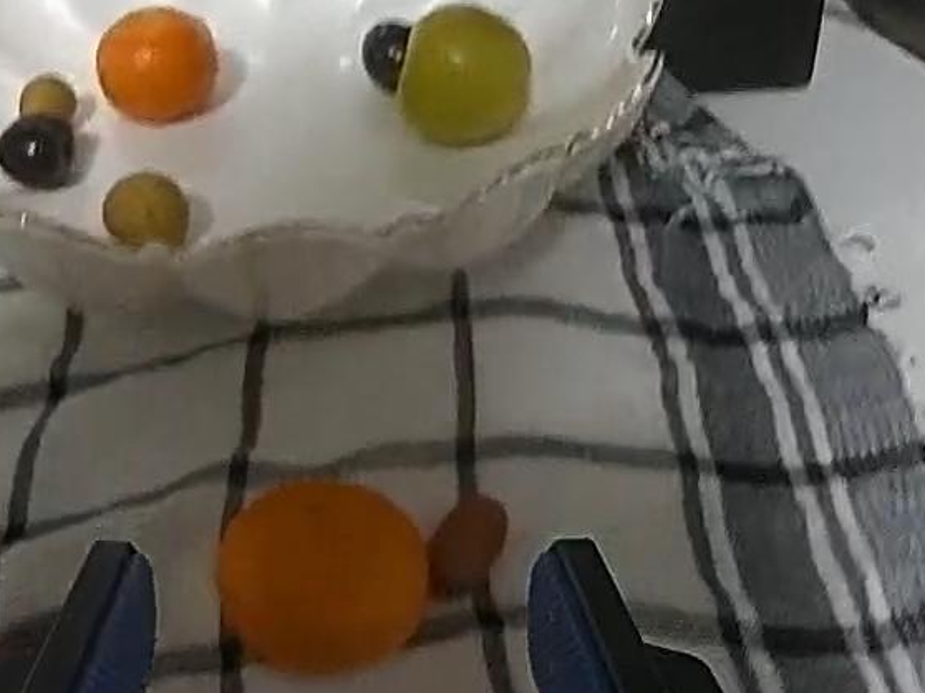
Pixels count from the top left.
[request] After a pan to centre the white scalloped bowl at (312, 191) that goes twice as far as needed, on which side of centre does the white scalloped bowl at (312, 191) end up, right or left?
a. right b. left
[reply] a.
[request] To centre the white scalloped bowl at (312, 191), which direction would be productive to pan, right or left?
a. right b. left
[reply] b.
